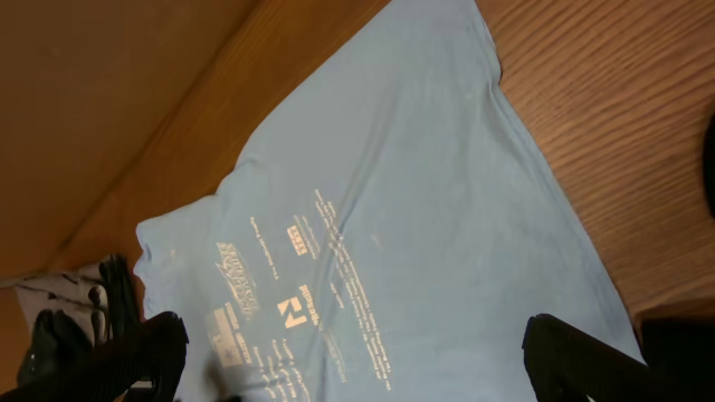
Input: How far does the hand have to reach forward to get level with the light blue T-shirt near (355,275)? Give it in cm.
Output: 30 centimeters ahead.
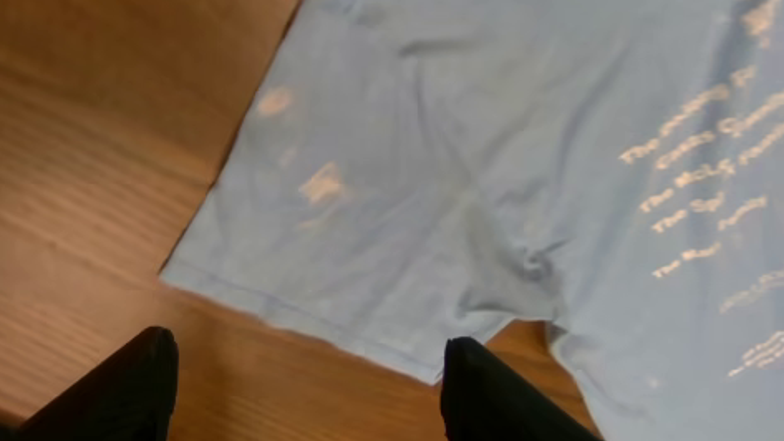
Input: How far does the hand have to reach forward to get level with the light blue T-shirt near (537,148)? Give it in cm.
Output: 21 centimeters ahead.
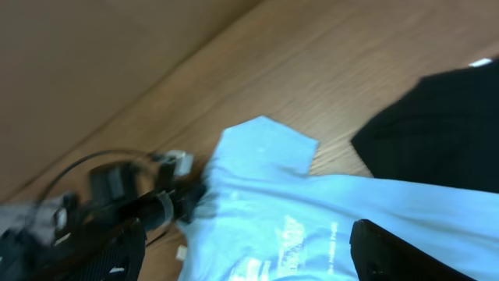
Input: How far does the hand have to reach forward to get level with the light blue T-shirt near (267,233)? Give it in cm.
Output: 31 centimeters ahead.
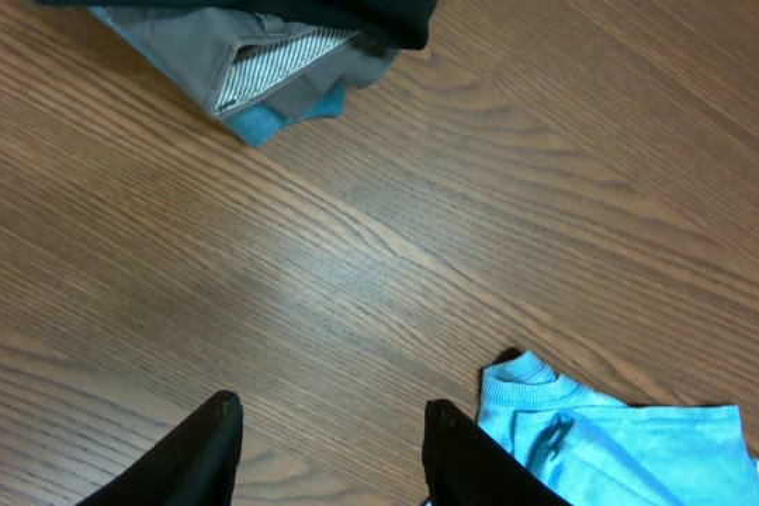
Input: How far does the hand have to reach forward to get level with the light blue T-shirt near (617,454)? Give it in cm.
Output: 16 centimeters ahead.
